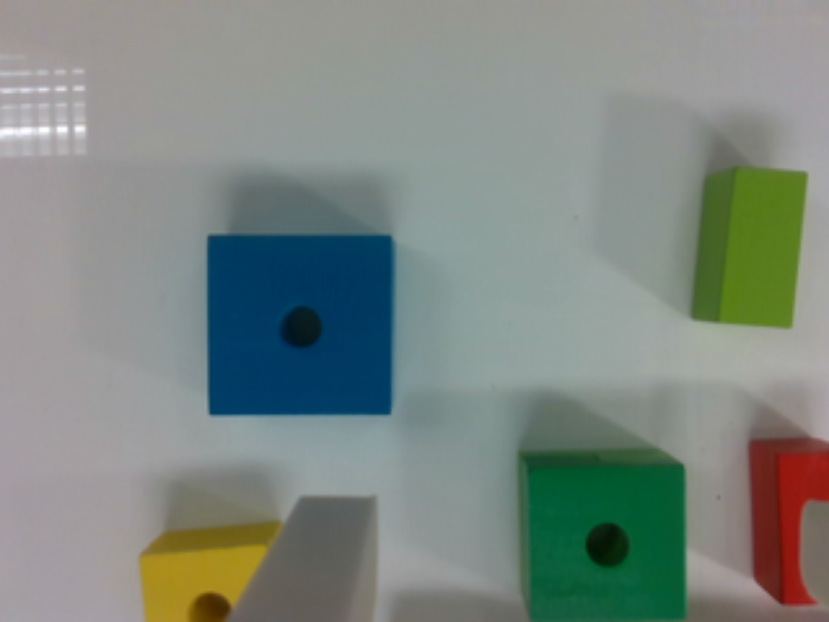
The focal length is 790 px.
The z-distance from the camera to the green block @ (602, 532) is 0.325 m.
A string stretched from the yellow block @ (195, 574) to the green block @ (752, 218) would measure 0.251 m.
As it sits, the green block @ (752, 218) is 0.028 m tall.
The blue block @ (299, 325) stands 0.029 m high.
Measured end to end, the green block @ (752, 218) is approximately 0.057 m.
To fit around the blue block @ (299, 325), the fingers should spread 0.070 m.
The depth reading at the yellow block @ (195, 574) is 0.306 m.
